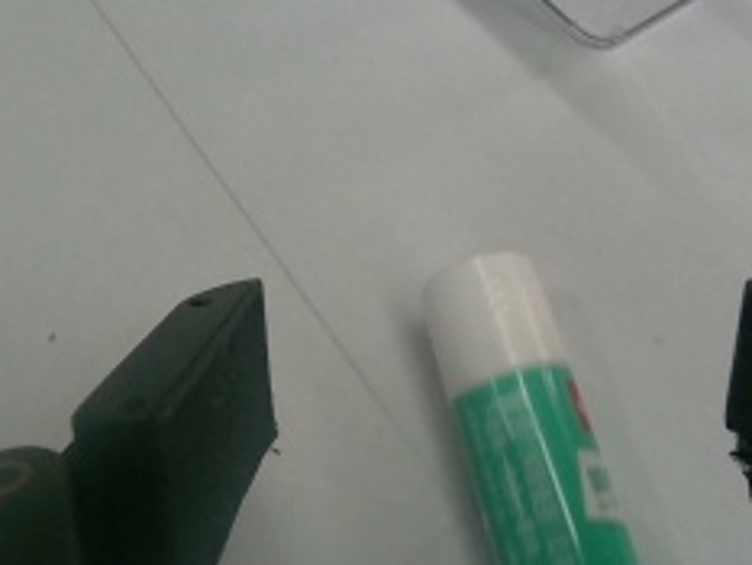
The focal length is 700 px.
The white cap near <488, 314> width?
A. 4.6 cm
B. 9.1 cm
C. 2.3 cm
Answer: C.
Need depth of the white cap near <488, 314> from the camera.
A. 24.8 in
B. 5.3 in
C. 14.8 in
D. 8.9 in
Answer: B.
